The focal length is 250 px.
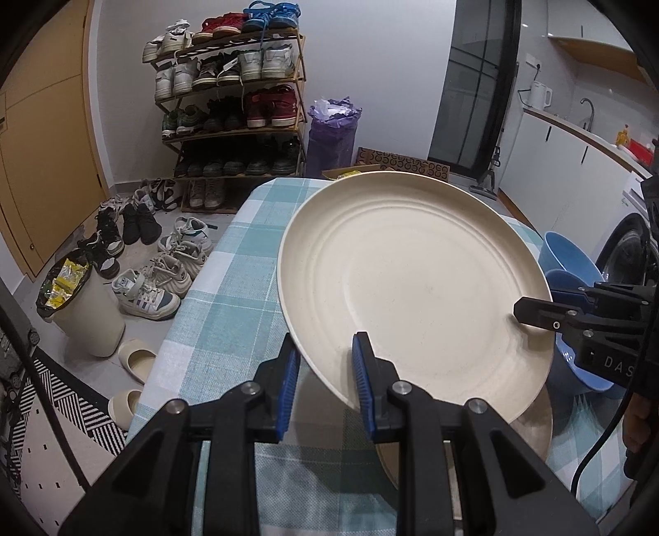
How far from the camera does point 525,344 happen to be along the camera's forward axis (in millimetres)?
134

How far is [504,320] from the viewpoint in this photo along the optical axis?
151 millimetres

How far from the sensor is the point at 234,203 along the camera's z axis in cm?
122.4

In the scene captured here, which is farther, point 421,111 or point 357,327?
point 421,111

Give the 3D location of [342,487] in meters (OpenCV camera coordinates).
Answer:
(0.011, 0.167, 0.145)

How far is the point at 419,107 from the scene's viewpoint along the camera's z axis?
97.1 cm

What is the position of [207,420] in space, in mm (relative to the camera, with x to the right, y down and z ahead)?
(-38, 46, 63)

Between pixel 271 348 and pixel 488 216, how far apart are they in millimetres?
236

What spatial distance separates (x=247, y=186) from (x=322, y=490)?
1.423m

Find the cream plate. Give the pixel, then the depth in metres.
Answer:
(412, 289), 0.159 metres

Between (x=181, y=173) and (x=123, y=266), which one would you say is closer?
(x=123, y=266)

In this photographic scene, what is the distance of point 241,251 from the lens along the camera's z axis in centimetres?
33.2

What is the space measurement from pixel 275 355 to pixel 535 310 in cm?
22.2

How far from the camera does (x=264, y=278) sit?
0.981 feet

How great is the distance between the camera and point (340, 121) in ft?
2.528

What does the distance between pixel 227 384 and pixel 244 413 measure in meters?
0.163

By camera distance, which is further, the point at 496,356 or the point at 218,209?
the point at 218,209

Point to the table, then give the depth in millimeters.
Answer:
(231, 297), 274 millimeters

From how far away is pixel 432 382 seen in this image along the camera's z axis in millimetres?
125
